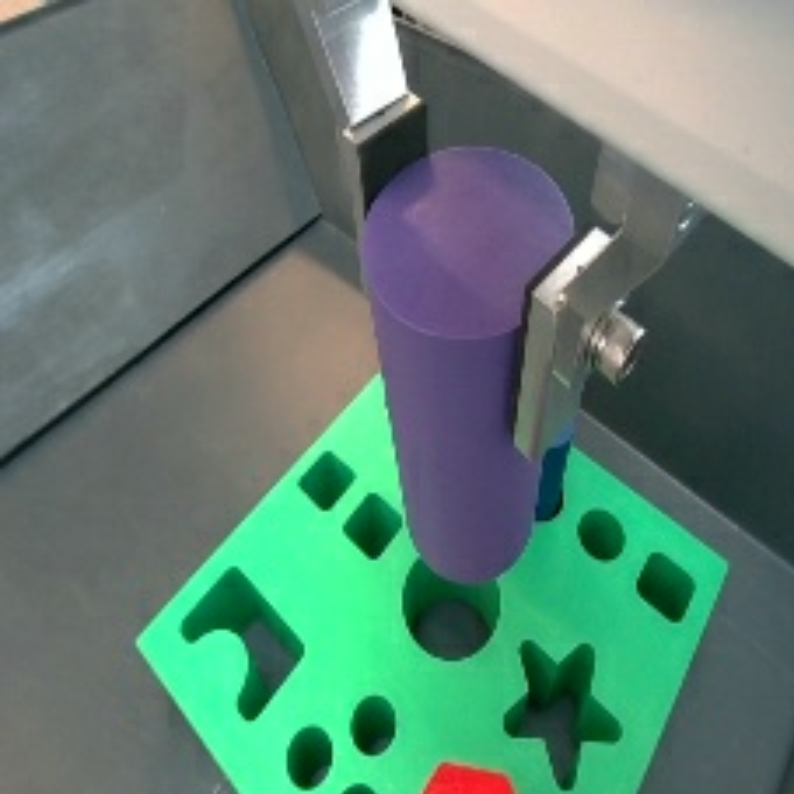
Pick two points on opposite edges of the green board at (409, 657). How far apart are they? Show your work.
True size ≈ 24.3 cm
Edge pixels: (199, 571), (649, 756)
Size in pixels = √((649 - 199)² + (756 - 571)²) = 487 px
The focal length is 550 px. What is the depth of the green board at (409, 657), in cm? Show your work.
Depth = focal length × true size / size in pixels = 550 × 24.3 / 487 = 27.4 cm
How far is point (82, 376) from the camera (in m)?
0.424
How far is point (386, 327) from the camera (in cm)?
12.7
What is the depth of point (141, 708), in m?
0.315
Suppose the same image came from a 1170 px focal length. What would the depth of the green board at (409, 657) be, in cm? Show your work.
Depth = focal length × true size / size in pixels = 1170 × 24.3 / 487 = 58.4 cm
